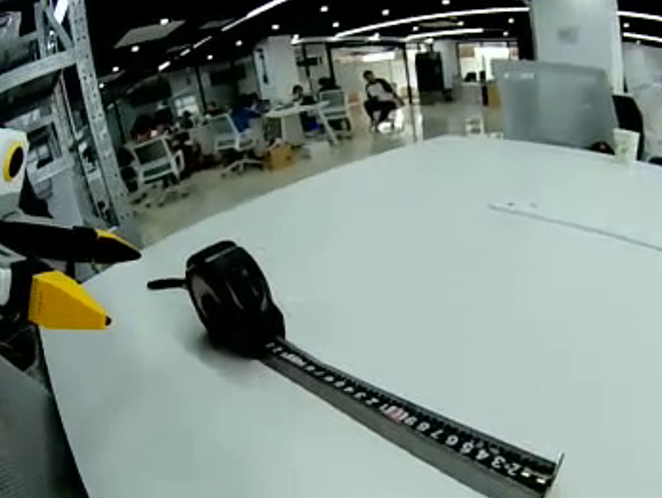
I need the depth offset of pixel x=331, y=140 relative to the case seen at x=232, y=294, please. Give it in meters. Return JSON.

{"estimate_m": 4.85}

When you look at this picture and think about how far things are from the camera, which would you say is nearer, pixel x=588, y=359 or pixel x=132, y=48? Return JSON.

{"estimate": "pixel x=588, y=359"}

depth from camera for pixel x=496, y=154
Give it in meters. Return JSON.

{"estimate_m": 0.88}

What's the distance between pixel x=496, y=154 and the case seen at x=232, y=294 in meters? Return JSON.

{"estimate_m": 0.78}

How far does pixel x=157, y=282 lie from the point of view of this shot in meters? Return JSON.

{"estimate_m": 0.50}

